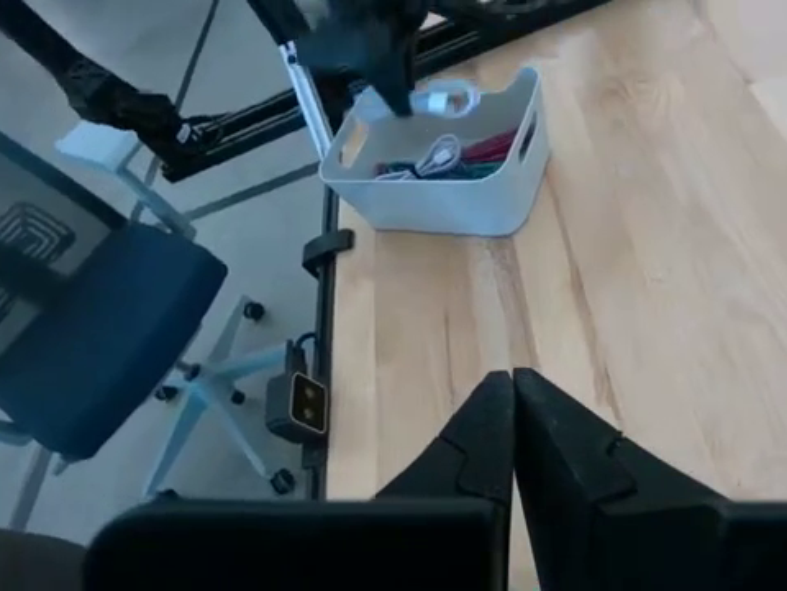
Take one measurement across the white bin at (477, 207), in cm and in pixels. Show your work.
Actual span: about 20.1 cm
Opposite edges: (334, 188), (548, 144)
Span in the image = sqrt((548 - 334)^2 + (188 - 144)^2) = 218 px
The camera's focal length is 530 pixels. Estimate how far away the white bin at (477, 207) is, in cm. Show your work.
Distance from the camera = focal length * actual span / span in the image = 530 * 20.1 / 218 = 48.9 cm
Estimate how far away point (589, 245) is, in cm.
44.5
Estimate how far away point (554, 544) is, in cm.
7.4
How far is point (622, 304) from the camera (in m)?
0.41
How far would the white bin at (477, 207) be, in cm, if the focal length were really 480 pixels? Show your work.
Distance from the camera = focal length * actual span / span in the image = 480 * 20.1 / 218 = 44.3 cm
